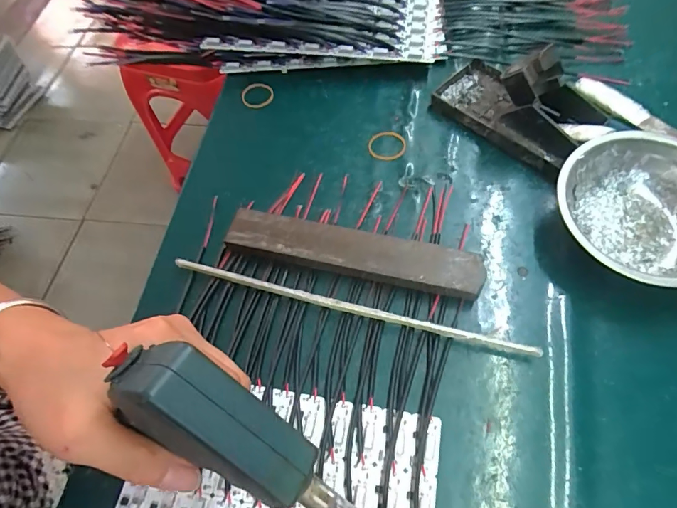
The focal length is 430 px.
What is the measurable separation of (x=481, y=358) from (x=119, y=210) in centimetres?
120.7

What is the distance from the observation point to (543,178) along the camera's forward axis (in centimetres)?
35.9

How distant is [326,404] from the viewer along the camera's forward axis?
0.294 meters

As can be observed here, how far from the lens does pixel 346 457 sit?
0.914 feet

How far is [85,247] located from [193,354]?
4.122ft

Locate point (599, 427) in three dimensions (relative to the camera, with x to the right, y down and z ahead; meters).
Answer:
(0.169, 0.113, 0.270)

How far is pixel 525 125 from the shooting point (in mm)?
362

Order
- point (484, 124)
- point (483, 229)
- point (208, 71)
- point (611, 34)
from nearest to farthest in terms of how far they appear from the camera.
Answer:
point (483, 229)
point (484, 124)
point (611, 34)
point (208, 71)

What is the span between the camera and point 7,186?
137.8 centimetres

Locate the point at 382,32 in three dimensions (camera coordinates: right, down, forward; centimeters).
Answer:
(4.5, -22.8, 43.7)

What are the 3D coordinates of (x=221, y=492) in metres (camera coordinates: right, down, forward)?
(-0.075, 0.153, 0.277)

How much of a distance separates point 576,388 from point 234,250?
0.891ft

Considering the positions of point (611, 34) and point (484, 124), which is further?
point (611, 34)

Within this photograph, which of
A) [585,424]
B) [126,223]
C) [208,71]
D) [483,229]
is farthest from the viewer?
[126,223]

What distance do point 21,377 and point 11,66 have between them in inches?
59.74

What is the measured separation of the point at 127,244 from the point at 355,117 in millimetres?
1026

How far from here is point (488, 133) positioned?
38.3cm

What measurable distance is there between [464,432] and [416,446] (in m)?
0.033

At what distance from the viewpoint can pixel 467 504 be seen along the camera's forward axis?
26.0 cm

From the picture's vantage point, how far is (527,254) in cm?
33.3

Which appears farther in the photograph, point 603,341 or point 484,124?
point 484,124

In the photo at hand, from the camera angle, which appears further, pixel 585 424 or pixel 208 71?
pixel 208 71

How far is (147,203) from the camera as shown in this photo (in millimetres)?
1237
